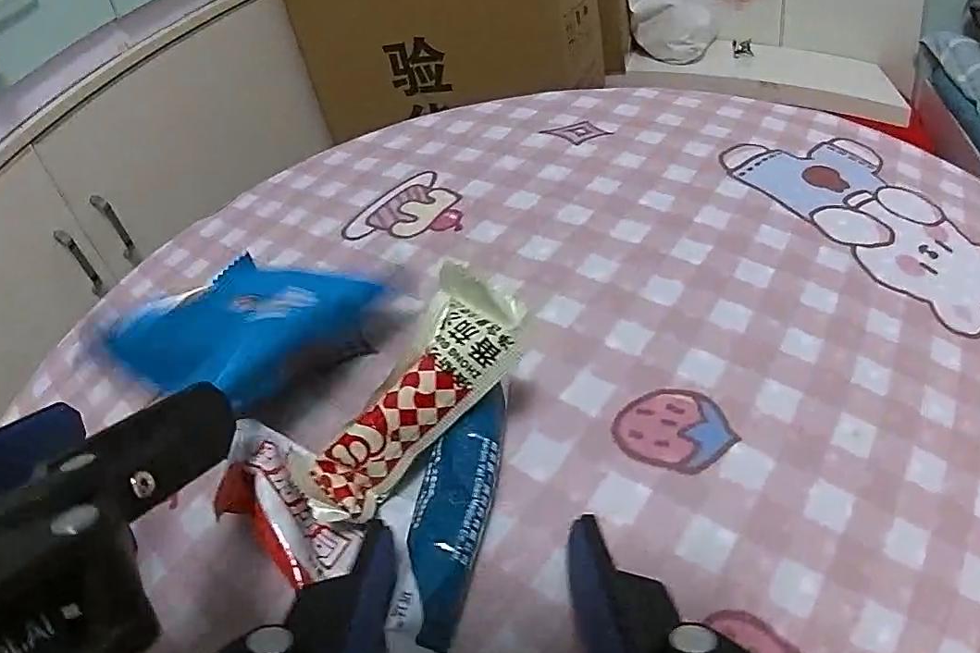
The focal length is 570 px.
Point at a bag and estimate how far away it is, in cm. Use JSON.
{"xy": [671, 26], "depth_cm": 101.1}
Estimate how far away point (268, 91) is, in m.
0.823
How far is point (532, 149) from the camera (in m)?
0.252
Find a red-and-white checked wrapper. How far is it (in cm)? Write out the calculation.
Position in the image: (465, 351)
Opposite edges: (319, 519), (497, 291)
Size in the image = √((497 - 319)² + (519 - 291)²) = 289 px
Physical size ≈ 7.2 cm
Depth = focal length · physical size / size in the image = 570 · 7.2 / 289 = 14.2 cm
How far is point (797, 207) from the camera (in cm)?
19.5
